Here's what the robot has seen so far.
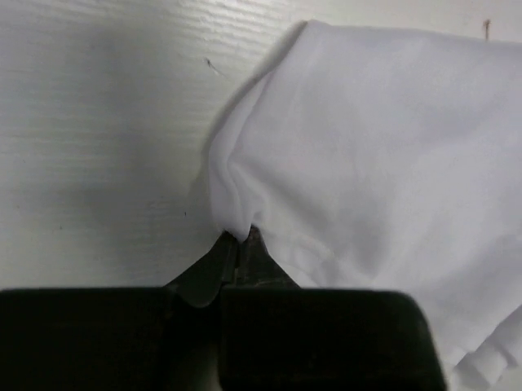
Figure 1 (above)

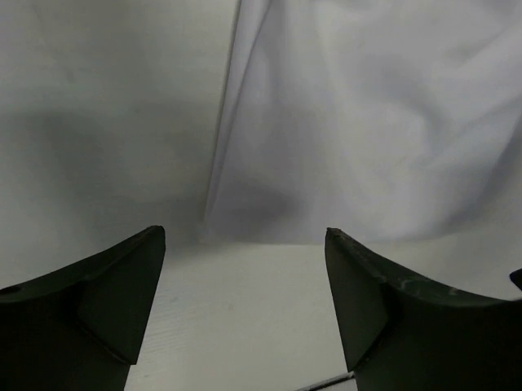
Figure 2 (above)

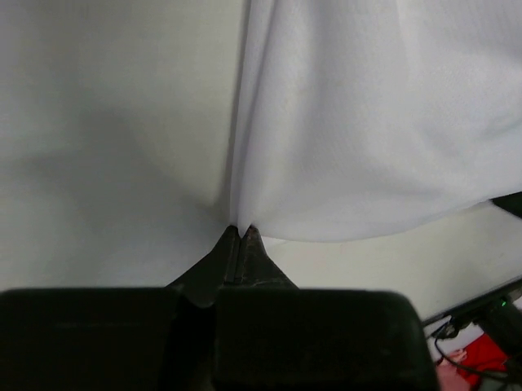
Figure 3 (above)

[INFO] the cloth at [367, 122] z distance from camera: 13.9 cm.
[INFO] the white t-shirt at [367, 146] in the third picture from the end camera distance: 14.2 cm.
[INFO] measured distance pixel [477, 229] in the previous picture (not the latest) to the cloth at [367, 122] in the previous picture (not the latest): 20.9 cm.
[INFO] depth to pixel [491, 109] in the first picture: 15.2 cm.
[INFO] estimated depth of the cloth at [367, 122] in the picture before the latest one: 18.8 cm.
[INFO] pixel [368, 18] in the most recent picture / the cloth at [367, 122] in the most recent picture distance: 4.2 cm.
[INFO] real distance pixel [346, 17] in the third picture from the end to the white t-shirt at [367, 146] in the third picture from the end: 5.3 cm.
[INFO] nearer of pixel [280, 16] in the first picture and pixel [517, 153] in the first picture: Pixel [280, 16] in the first picture.
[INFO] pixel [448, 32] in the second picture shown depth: 17.0 cm.
